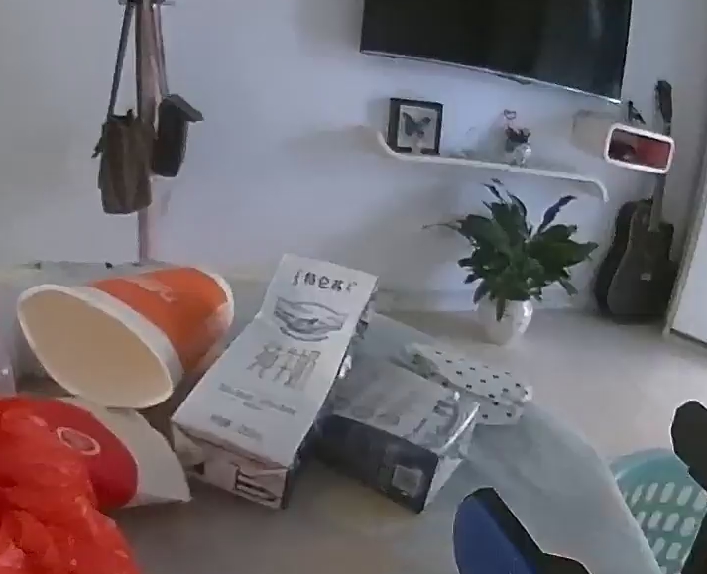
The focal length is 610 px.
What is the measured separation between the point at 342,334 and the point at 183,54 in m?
1.553

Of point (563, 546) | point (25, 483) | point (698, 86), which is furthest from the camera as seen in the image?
point (698, 86)

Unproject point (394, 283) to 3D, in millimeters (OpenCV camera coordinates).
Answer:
(141, -15, 2121)

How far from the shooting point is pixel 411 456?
269 mm

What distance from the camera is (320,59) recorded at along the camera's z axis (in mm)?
1739

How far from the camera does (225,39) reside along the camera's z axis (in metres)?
1.624

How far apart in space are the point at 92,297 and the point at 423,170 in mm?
1807

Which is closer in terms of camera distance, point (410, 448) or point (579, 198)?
point (410, 448)

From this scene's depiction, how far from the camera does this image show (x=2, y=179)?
1.577 metres

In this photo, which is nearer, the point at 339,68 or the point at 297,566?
the point at 297,566

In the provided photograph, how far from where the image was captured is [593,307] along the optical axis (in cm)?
245.0

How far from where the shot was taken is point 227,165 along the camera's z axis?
1.782 meters

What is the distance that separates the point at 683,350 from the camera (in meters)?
2.287

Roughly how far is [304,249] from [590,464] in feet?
5.478

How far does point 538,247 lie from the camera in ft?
6.290

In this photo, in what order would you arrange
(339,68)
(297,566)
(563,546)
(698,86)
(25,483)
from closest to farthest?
1. (25,483)
2. (297,566)
3. (563,546)
4. (339,68)
5. (698,86)

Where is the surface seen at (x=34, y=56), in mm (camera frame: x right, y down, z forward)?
(-858, -674, 1465)

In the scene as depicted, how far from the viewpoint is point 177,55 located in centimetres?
160.0

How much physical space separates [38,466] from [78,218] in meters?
1.712

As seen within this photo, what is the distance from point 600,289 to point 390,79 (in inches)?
48.35

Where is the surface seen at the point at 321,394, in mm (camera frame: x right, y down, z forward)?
(-13, 45, 257)

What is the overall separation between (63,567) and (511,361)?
1.934 meters

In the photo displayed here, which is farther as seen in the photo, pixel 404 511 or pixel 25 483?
pixel 404 511
